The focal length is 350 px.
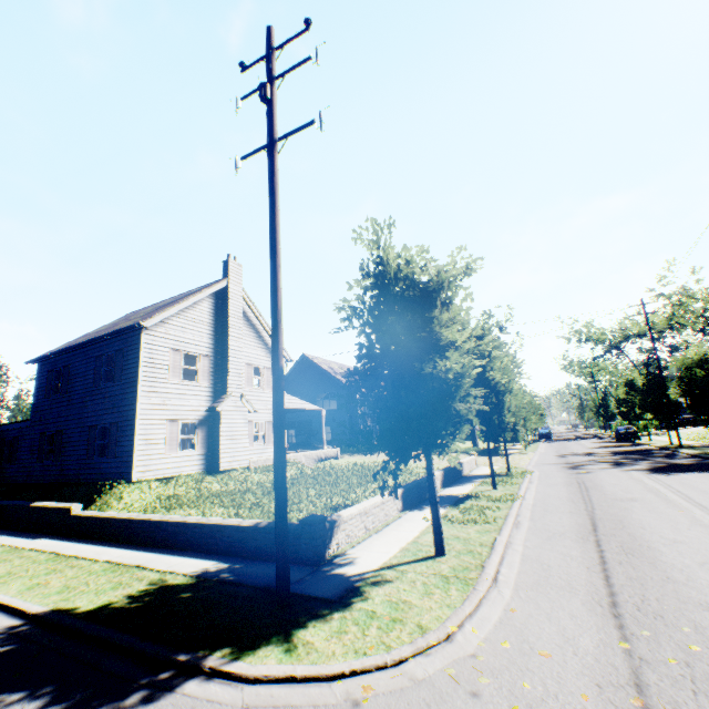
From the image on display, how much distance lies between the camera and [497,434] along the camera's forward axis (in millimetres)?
14602

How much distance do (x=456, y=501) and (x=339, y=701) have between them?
1021 cm

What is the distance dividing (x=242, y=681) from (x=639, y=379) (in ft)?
144

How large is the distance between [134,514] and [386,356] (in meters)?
9.31

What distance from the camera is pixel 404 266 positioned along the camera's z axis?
8.52 m

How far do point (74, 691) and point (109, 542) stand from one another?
7.92 metres

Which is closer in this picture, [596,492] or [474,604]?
[474,604]

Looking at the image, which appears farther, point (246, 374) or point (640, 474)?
point (246, 374)

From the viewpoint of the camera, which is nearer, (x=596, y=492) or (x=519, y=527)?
(x=519, y=527)

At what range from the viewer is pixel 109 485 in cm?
1538

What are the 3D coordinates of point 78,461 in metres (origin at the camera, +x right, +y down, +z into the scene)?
(-13.49, 5.22, 17.30)

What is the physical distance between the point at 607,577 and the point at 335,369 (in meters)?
38.4

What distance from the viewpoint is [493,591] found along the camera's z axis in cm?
592

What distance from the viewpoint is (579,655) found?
161 inches

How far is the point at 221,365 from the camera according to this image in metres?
20.3

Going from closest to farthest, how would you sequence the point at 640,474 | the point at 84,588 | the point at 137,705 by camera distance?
the point at 137,705, the point at 84,588, the point at 640,474

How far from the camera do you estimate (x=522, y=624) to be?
4.81 metres

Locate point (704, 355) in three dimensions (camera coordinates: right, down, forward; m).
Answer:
(20.06, 0.03, 20.34)

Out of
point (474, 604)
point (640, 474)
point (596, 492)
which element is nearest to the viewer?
point (474, 604)

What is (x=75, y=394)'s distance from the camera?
60.5ft

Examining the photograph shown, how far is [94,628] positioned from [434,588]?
5321mm

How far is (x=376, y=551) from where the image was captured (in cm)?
805

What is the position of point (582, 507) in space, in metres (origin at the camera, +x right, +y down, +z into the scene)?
(7.08, 4.77, 11.02)
